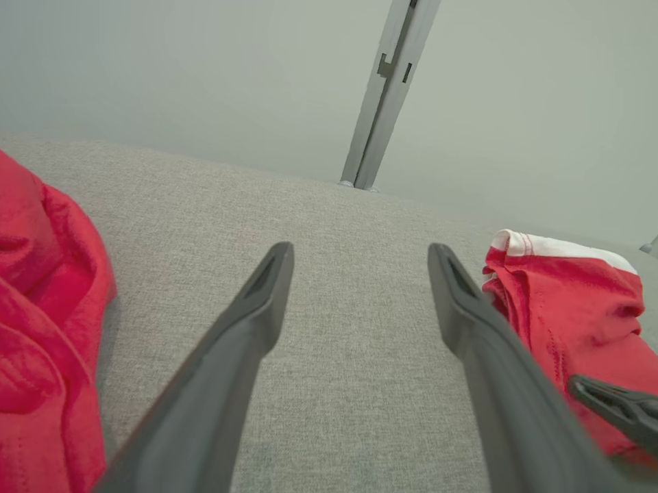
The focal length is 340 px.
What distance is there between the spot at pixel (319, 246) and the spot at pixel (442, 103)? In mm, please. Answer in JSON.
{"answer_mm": 510}
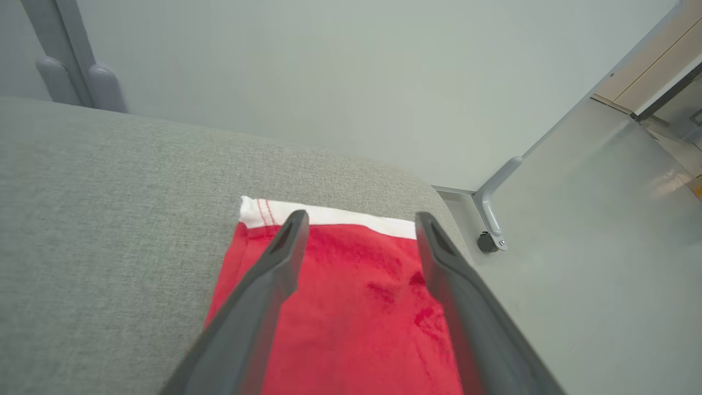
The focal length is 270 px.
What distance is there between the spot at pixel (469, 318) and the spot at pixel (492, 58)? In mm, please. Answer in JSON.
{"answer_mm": 586}
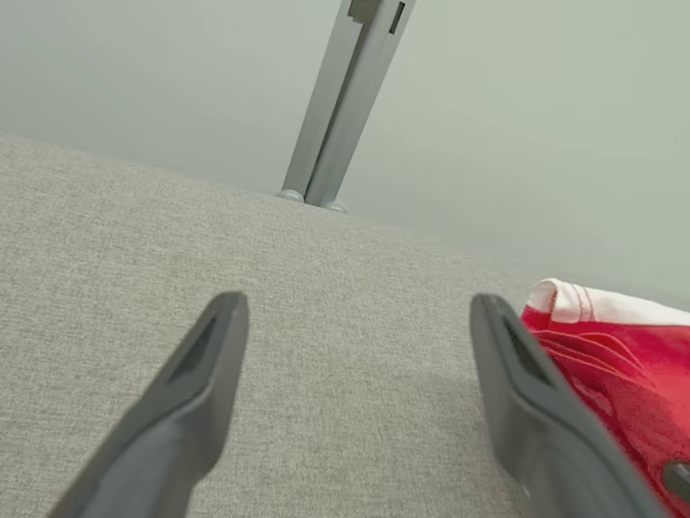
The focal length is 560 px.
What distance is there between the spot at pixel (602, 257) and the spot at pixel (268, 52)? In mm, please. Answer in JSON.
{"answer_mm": 623}
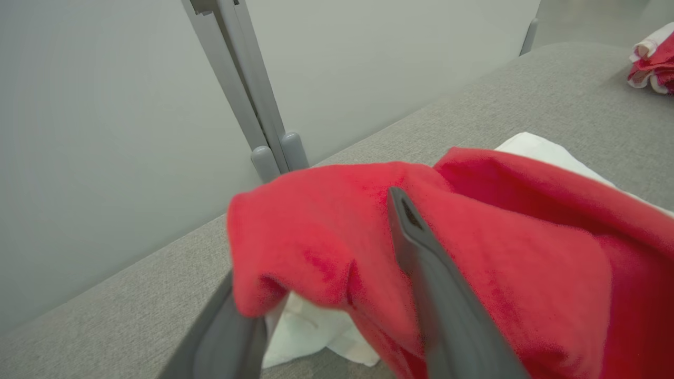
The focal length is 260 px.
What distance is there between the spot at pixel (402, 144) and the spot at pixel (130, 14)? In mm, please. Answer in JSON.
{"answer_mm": 353}
